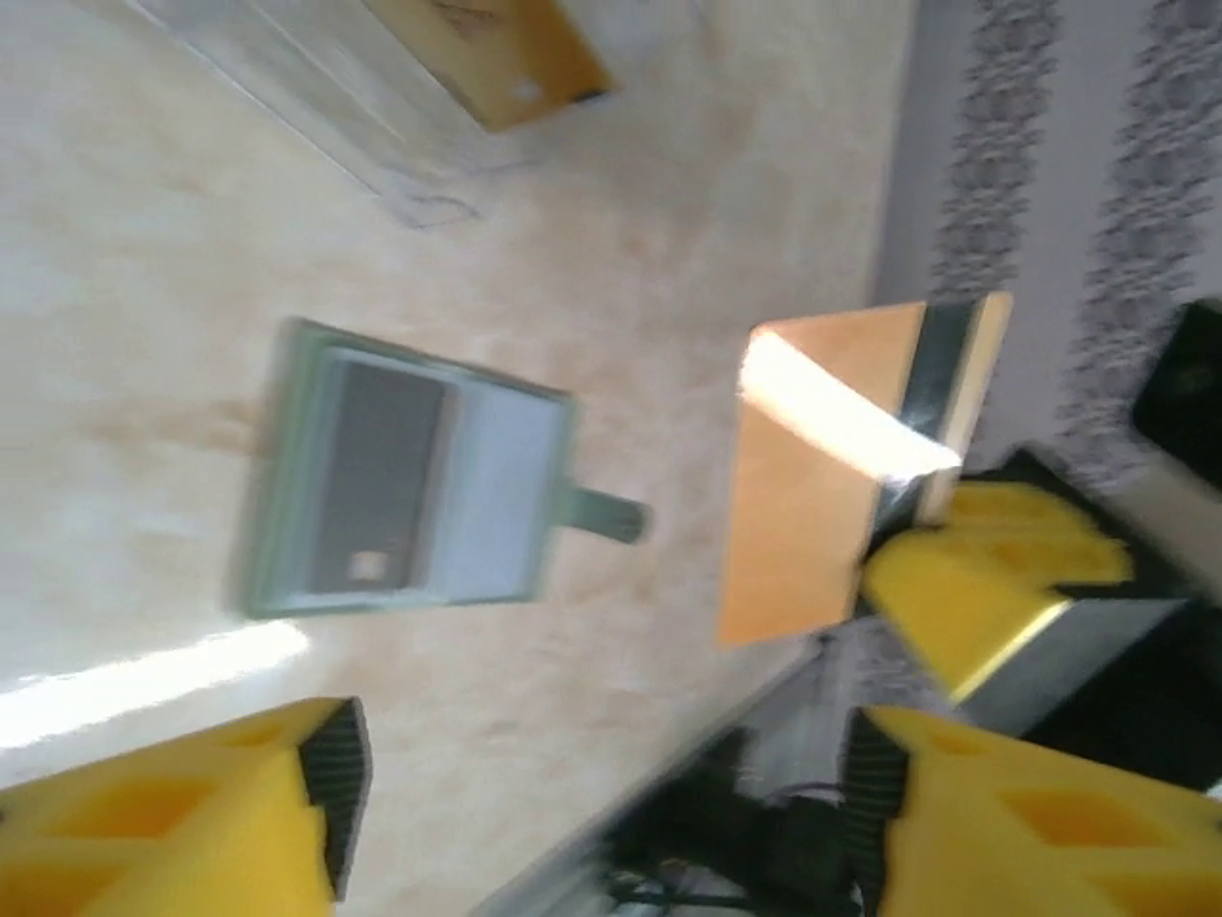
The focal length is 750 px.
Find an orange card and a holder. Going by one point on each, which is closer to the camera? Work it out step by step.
Orange card: pixel (823, 476), depth ≈ 15.6 cm
Holder: pixel (499, 501), depth ≈ 34.5 cm
Depths: 15.6 < 34.5
Closer: orange card
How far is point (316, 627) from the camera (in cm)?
28.6
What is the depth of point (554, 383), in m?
0.369
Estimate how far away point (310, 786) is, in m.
0.083
